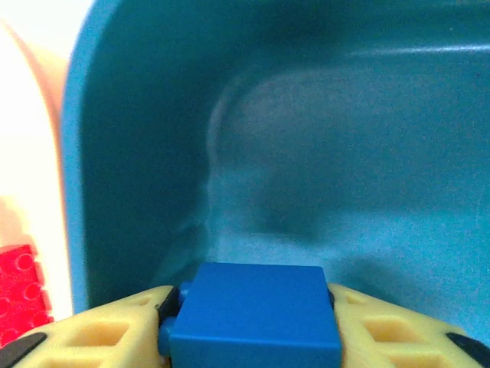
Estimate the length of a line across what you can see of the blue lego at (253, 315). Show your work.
Real size ≈ 3.7 cm
Edge pixels: (178, 315), (334, 315)
Size in pixels = 334 - 178 = 156 px
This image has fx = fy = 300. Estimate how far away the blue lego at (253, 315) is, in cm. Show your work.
Depth = focal length · real size / size in pixels = 300 · 3.7 / 156 = 7.1 cm
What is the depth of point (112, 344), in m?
0.071
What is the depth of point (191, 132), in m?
0.119
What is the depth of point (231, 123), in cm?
12.2
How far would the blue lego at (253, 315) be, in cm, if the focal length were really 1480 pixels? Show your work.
Depth = focal length · real size / size in pixels = 1480 · 3.7 / 156 = 35.1 cm
